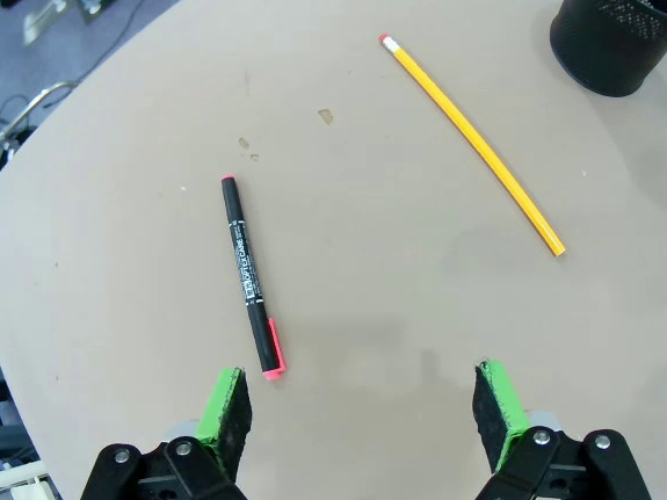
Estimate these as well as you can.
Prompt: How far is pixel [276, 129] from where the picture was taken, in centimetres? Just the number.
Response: 27.6

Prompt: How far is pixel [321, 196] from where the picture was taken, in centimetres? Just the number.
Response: 26.3

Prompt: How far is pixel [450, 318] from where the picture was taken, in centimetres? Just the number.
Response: 23.8

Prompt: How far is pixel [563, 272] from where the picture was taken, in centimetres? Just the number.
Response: 22.9

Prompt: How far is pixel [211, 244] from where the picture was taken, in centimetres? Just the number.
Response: 27.3

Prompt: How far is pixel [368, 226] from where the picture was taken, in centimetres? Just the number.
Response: 25.5

